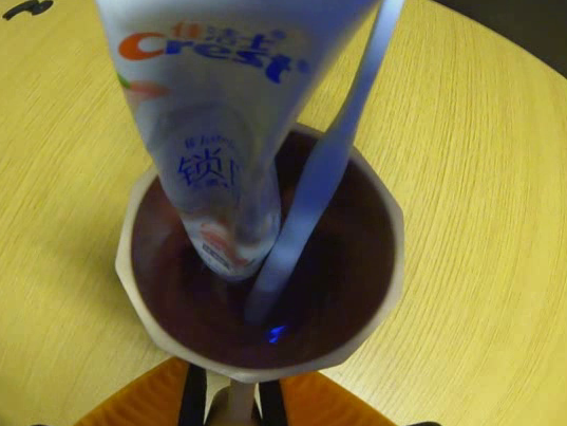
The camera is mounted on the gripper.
Q1. how far away is the spot at (88, 407) from the camera in this shot
A1. 15 centimeters.

Q2. Would the spot at (216, 122) be more than 4 centimeters from the camera in this shot? Return a boolean.
A2. True

Q3. Taking 9 centimeters as the threshold, is the spot at (7, 23) beyond it from the camera? Return a boolean.
A3. True

Q4. closer one? the spot at (64, 177) / the spot at (423, 105)
A4. The spot at (64, 177).

Q5. How far does the spot at (465, 316) lie from the point of view of this shot?
A5. 19 centimeters.

